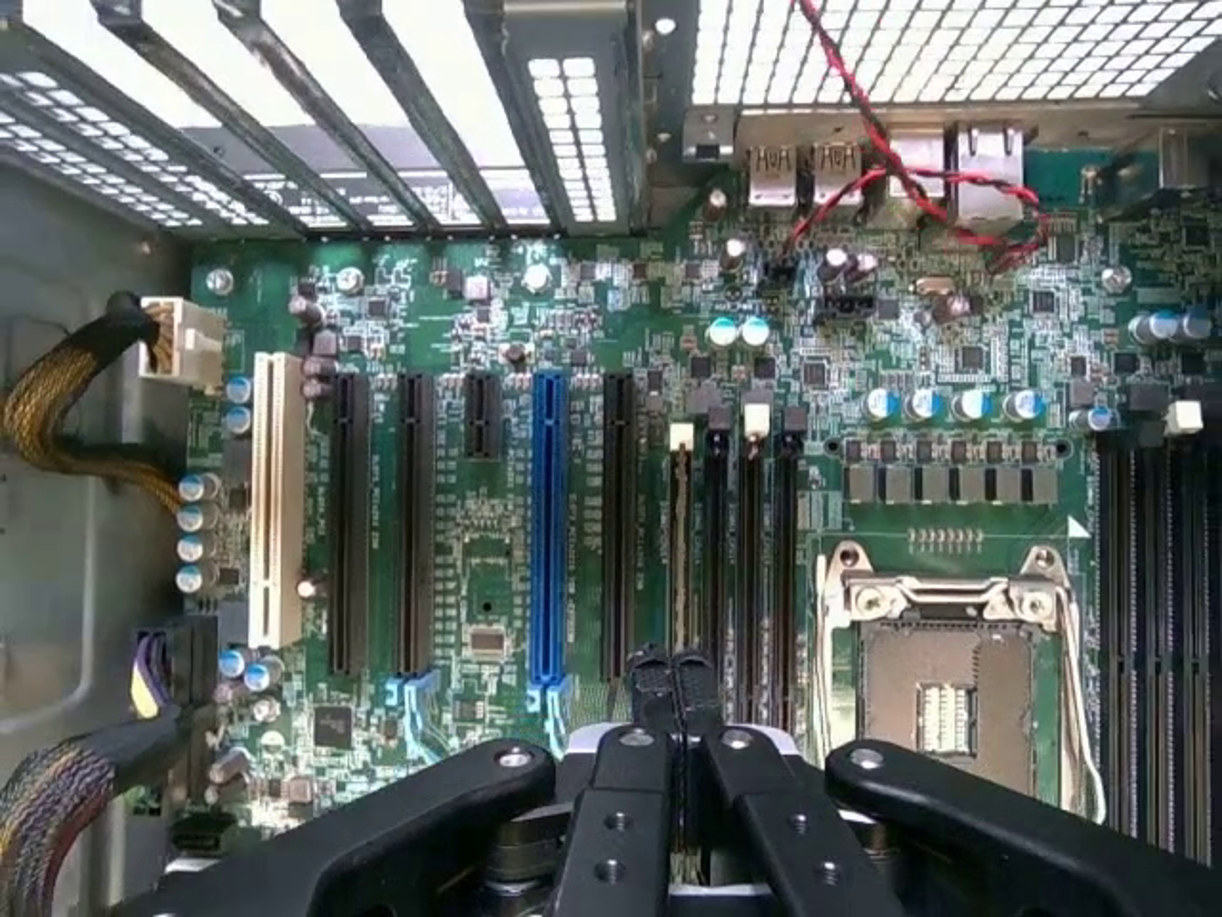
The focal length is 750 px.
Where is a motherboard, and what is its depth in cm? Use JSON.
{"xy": [499, 467], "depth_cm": 22.8}
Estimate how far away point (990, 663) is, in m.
0.215
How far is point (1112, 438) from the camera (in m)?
0.210
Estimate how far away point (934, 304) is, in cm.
22.0
